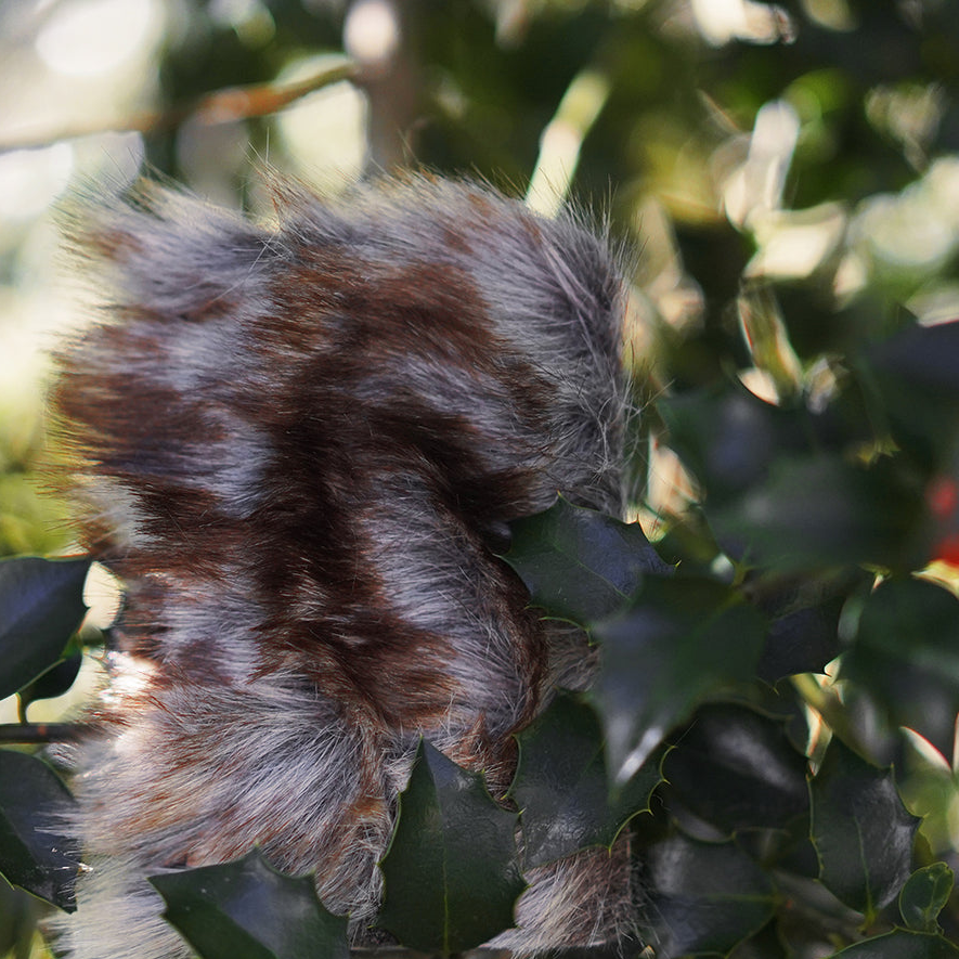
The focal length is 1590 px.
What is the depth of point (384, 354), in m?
0.41
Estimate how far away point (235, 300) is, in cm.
41.7
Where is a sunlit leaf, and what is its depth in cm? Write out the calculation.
Location: (449, 862)
Edge pixels: (442, 754), (449, 953)
Apparent size = √((449 - 442)² + (953 - 754)²) = 199 px
True size ≈ 4.9 cm
Distance from the camera = focal length × true size / apparent size = 1590 × 4.9 / 199 = 39.2 cm
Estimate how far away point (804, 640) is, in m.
0.41
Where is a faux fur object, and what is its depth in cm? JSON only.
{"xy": [328, 534], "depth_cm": 40.7}
